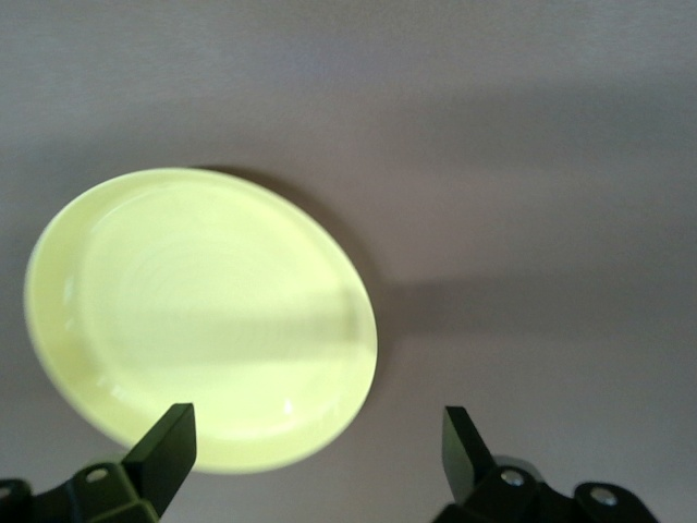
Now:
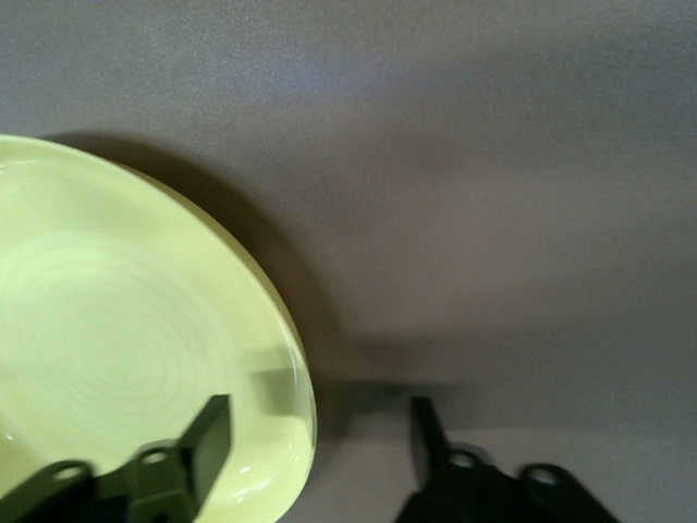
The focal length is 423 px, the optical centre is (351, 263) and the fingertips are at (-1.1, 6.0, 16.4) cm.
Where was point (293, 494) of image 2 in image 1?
[356, 404]
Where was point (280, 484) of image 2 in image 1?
[343, 400]
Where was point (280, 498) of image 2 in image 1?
[343, 410]
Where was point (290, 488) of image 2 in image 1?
[353, 401]
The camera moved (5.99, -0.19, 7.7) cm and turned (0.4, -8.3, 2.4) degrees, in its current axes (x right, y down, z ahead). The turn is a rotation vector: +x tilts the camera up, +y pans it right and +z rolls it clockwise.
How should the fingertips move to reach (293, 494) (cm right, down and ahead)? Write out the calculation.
Same point in image 1: (356, 404)
Lens distortion: small
With the camera's turn undone = (356, 404) rotated by (-0.4, 8.3, -2.4) degrees = (424, 408)
Disparity in x = 424 - 293 = 131 px
Pixels from centre = 424 - 351 = 73 px
Depth = (focal length * move right - pixels from centre * move ahead) / disparity = (423 * 5.99 - 73 * 7.7) / 131 = (2533.77 - 562.1) / 131 = 1971.67 / 131 = 15.1 cm
Right of the camera = (x - centre x) * depth / focal length = (293 - 351) * 15.1 / 423 = -2.1 cm
Down from the camera = (y - centre y) * depth / focal length = (494 - 263) * 15.1 / 423 = 8.2 cm
Offset = (right, down, depth) - fingertips = (-2.1, 8.2, 15.1) - (-1.1, 6.0, 16.4) = (-1.0, 2.2, -1.3) cm
Between the fingers? no
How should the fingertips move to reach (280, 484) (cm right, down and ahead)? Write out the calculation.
Same point in image 1: (343, 400)
Lens distortion: small
With the camera's turn undone = (343, 400) rotated by (-0.4, 8.3, -2.4) degrees = (410, 403)
Disparity in x = 410 - 280 = 130 px
Pixels from centre = 410 - 351 = 59 px
Depth = (focal length * move right - pixels from centre * move ahead) / disparity = (423 * 5.99 - 59 * 7.7) / 130 = (2533.77 - 454.3) / 130 = 2079.47 / 130 = 16.0 cm
Right of the camera = (x - centre x) * depth / focal length = (280 - 351) * 16.0 / 423 = -2.7 cm
Down from the camera = (y - centre y) * depth / focal length = (484 - 263) * 16.0 / 423 = 8.4 cm
Offset = (right, down, depth) - fingertips = (-2.7, 8.4, 16.0) - (-1.1, 6.0, 16.4) = (-1.6, 2.4, -0.4) cm
Between the fingers? no
